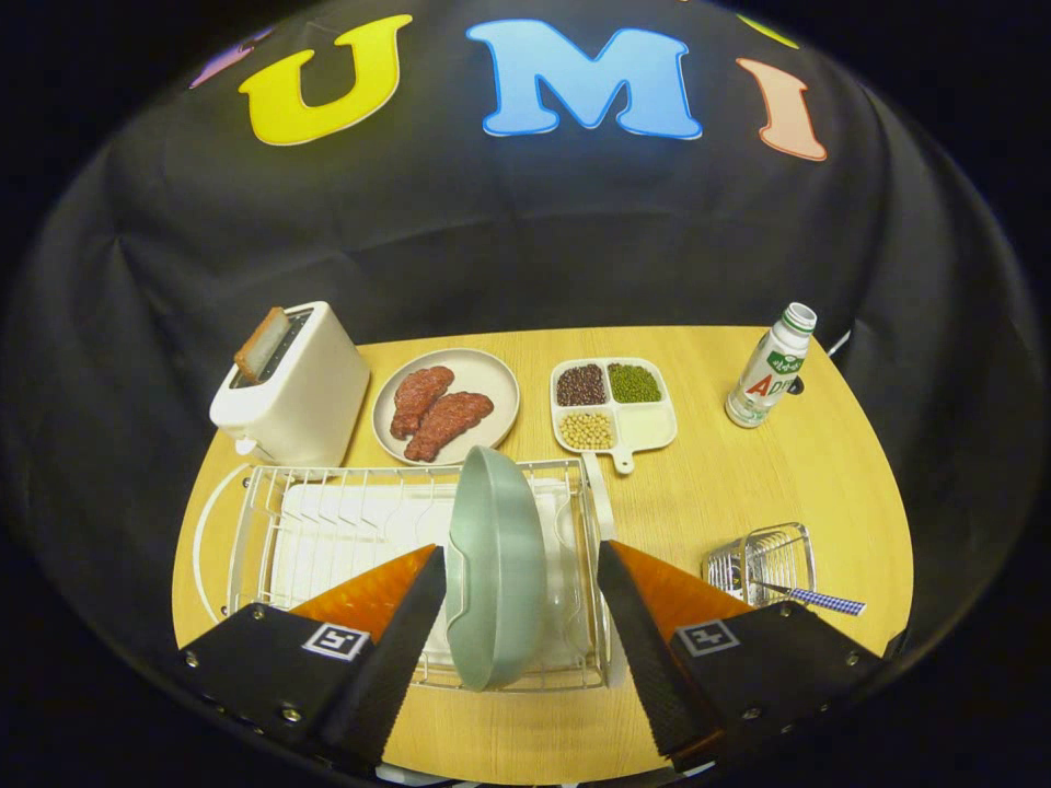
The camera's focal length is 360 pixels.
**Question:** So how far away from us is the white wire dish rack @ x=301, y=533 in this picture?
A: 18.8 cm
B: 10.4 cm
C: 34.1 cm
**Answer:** C

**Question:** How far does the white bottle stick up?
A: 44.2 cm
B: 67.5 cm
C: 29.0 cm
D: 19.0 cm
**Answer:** D

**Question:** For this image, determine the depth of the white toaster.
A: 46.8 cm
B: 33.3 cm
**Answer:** B

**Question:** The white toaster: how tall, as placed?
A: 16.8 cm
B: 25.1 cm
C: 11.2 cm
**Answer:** A

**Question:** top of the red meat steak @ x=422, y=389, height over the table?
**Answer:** 2.3 cm

